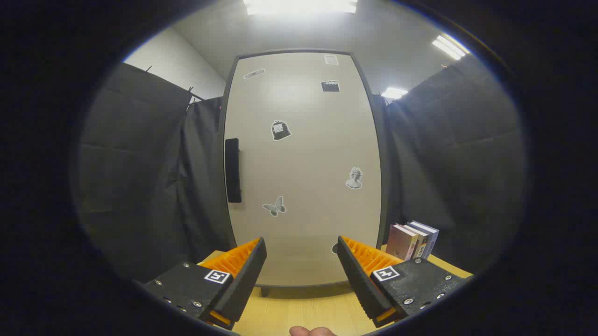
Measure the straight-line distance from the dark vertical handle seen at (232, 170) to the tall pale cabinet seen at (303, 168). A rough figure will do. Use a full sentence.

A straight line from the dark vertical handle seen at (232, 170) to the tall pale cabinet seen at (303, 168) would be 0.14 meters long.

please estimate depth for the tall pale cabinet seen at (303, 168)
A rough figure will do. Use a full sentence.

The camera is separated from the tall pale cabinet seen at (303, 168) by 0.31 meters.

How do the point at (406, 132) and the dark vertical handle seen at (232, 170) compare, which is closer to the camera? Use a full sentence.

Checking the point at (406, 132) against the dark vertical handle seen at (232, 170), the one with less depth is the dark vertical handle seen at (232, 170).

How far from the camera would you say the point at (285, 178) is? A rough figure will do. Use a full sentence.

Seen from the camera, the point at (285, 178) lies at a depth of 0.31 meters.

